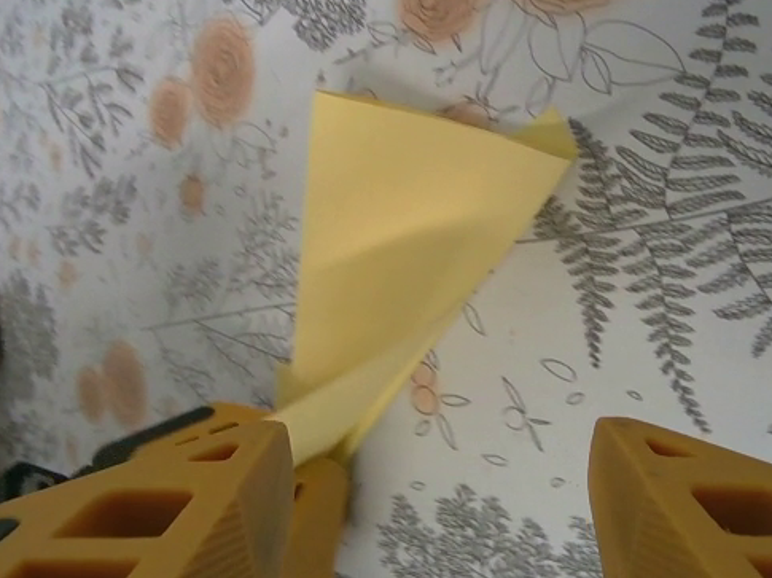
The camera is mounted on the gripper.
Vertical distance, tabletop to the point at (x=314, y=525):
3 cm.
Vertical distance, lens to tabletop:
14 cm.
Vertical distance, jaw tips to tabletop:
7 cm.
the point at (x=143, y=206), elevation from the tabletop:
0 cm.
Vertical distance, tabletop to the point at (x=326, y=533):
2 cm.
